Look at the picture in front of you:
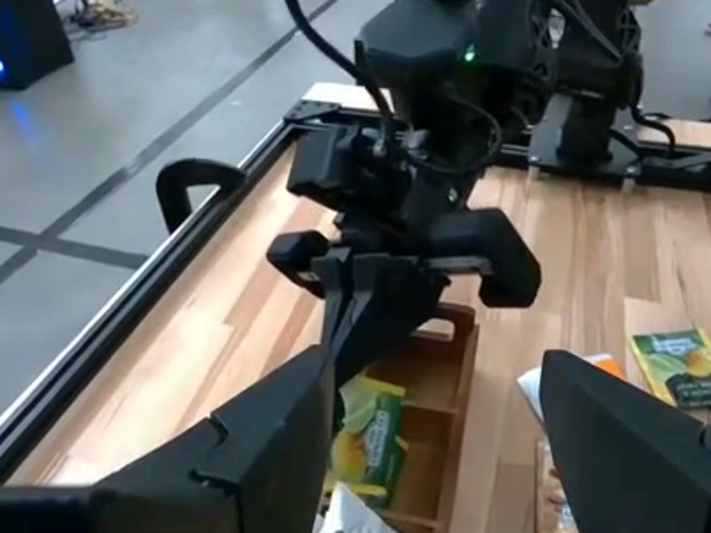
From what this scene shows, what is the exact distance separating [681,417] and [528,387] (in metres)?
0.369

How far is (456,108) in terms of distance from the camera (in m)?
0.335

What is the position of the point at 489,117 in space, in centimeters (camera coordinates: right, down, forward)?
(8.4, -9.3, 35.2)

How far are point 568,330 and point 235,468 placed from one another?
0.456 meters

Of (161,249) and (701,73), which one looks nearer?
(161,249)

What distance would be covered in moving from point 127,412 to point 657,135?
65.8cm

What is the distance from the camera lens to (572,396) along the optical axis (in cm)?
8.9

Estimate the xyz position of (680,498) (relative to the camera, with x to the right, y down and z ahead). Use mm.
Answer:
(37, 27, 62)

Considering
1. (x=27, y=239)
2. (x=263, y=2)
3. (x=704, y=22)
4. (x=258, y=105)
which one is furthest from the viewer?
(x=263, y=2)

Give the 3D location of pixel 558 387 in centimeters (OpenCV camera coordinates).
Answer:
(3.5, 2.1, 9.6)

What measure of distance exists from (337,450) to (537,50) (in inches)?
10.71

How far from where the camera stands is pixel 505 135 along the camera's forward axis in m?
0.383

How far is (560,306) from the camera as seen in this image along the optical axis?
49.6 cm

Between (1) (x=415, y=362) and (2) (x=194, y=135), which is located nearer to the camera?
(1) (x=415, y=362)

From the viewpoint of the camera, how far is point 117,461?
405mm

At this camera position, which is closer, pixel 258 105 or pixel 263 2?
pixel 258 105

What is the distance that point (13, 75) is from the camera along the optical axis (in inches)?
121.13

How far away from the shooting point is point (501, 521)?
1.150ft

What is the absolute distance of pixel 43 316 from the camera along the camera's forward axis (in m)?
1.750

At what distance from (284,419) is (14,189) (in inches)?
104.23

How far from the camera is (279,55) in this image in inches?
131.02

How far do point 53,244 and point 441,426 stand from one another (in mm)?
2003

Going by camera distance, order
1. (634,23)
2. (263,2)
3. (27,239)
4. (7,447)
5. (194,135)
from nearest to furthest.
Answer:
(7,447), (634,23), (27,239), (194,135), (263,2)
